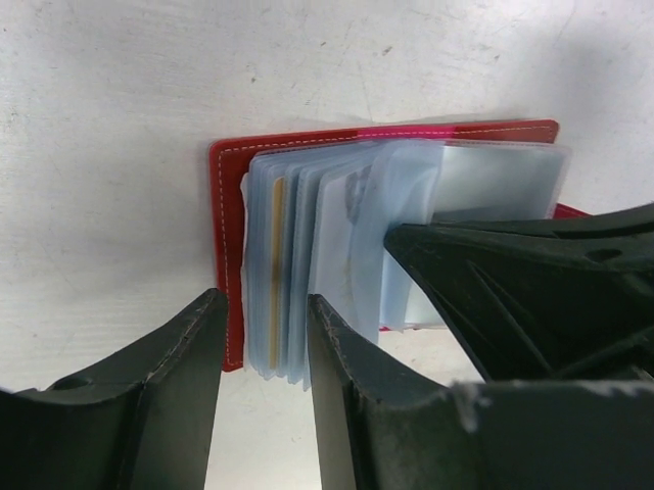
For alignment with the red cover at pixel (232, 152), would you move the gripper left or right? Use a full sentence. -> Measured against the claw, the red cover at pixel (232, 152) lies left.
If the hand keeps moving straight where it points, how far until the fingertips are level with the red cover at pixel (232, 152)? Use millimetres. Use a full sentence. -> The remaining forward travel before the fingers are even with the red cover at pixel (232, 152) is 43 mm.
